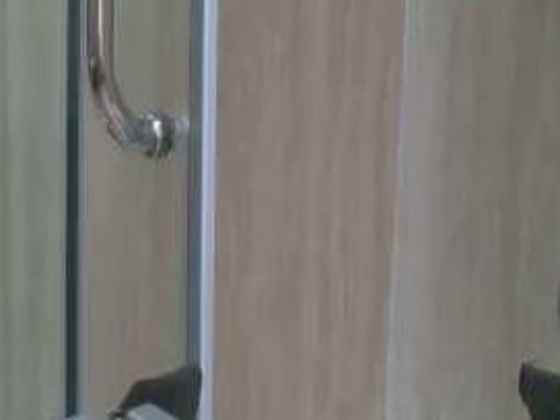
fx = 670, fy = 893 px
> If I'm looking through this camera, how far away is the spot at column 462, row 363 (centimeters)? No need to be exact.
approx. 116 centimeters
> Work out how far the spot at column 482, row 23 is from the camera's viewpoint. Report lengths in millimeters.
approx. 1098 millimeters
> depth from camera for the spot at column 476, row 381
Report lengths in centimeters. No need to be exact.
approx. 114 centimeters
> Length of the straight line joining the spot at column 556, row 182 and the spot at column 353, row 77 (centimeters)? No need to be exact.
approx. 36 centimeters
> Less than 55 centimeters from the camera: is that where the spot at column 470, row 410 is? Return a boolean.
false
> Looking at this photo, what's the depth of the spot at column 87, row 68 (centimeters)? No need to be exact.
approx. 40 centimeters
